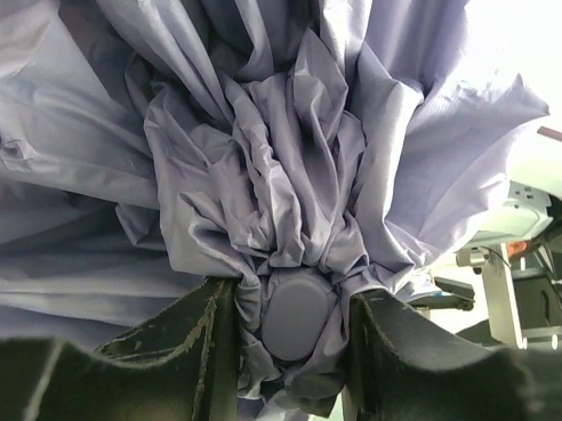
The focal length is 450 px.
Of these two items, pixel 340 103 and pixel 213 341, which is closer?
pixel 213 341

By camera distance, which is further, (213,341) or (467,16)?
(467,16)

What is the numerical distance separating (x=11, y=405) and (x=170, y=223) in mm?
104

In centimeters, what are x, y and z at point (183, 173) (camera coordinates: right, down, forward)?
(-3.1, -1.2, 14.2)

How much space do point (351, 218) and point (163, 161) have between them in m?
0.062

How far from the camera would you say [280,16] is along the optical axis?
0.145 meters

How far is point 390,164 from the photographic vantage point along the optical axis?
0.129 m

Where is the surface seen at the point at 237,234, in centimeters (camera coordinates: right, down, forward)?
(-1.2, 0.7, 12.3)

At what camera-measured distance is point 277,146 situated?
0.430 feet

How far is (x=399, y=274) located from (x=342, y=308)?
0.030 m

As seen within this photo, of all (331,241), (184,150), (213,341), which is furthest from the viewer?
(184,150)

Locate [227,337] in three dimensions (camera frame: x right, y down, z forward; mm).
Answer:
(-11, 26, 91)

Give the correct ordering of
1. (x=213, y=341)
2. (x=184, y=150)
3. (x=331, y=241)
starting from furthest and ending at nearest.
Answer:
1. (x=184, y=150)
2. (x=331, y=241)
3. (x=213, y=341)

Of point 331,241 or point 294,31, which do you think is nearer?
point 331,241

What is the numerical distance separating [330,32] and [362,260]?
0.068 metres

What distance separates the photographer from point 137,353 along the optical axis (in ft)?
0.237

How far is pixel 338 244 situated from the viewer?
0.124m

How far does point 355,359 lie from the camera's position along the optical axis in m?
0.085

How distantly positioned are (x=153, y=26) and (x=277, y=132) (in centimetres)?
4.8

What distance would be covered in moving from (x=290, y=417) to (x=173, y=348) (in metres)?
0.090

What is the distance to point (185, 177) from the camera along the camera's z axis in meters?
0.141

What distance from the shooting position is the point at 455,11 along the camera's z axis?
134 millimetres

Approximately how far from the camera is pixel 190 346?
0.076m
